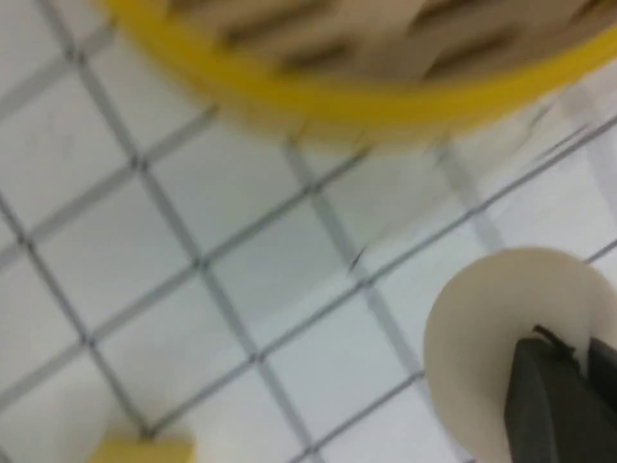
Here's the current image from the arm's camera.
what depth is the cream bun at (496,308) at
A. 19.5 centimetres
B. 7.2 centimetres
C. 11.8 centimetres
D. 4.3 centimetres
C

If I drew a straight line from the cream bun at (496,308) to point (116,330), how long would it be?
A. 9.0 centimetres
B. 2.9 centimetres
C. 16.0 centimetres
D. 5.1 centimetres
C

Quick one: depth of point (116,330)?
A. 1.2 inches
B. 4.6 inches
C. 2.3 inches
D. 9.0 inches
D

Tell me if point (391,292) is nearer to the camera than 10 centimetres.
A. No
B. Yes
A

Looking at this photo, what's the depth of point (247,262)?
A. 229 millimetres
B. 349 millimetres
A

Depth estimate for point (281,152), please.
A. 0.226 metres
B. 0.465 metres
A

